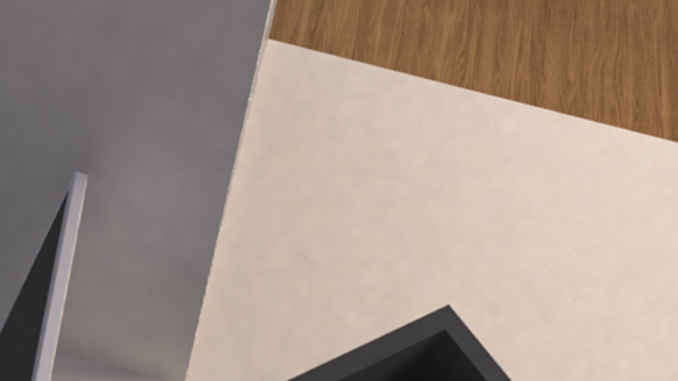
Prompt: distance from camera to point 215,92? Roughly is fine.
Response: 711 millimetres

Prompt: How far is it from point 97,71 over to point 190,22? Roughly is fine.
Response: 68 millimetres

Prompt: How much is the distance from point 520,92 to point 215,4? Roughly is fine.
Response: 1929 millimetres

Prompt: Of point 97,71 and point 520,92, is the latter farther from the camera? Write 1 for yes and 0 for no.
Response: 1

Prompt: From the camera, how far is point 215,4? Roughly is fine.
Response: 665 millimetres

